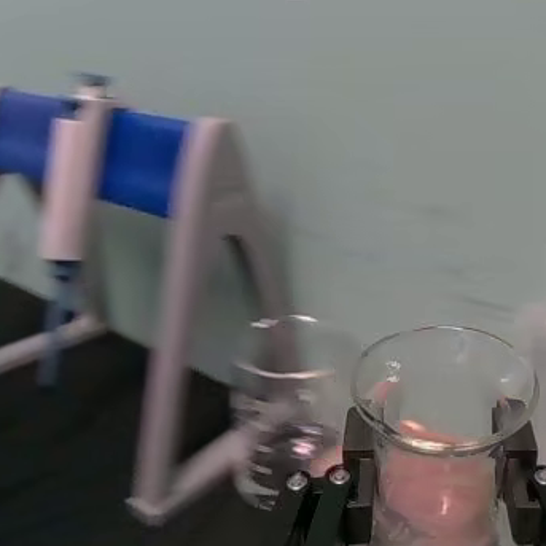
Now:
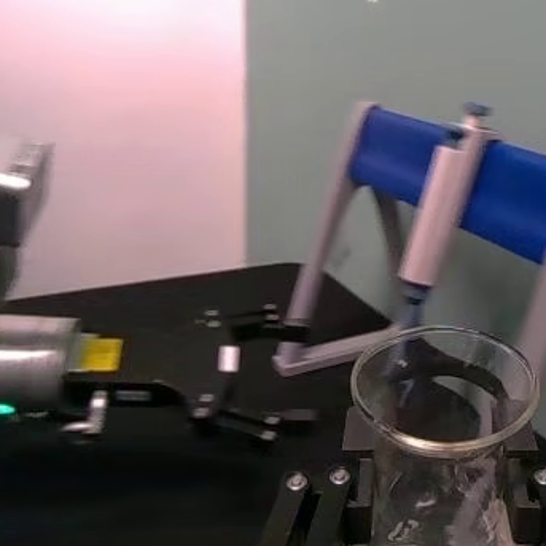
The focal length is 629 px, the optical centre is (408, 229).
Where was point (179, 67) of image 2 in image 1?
out of view
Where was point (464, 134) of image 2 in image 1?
[81, 104]
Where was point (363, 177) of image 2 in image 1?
[4, 164]
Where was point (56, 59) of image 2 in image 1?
out of view
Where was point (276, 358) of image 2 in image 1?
out of view
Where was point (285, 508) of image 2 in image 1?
on the gripper
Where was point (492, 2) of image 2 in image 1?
out of view
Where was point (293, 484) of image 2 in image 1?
on the gripper
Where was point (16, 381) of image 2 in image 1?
out of view
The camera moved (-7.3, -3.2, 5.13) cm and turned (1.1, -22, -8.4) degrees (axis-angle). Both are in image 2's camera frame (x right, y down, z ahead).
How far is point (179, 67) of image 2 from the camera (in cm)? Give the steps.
Match in image 1: out of view, so can't triangulate
Estimated depth: about 99.6 cm
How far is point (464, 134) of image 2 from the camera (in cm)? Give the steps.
Match in image 1: (81, 104)
Lens distortion: small
Without the rotation = (81, 104) rotated by (-1.1, 22, 8.4) degrees = (365, 104)
Disparity in x = 365 - 464 = -99 px
Pixels from centre = 365 - 408 = -43 px
Depth = (focal length * move right - pixels from centre * move ahead) / disparity = (629 * (-7.3) - (-43) * 5.13) / (-99) = (-4591.7 - (-220.59)) / (-99) = -4371.11 / (-99) = 44.2 cm
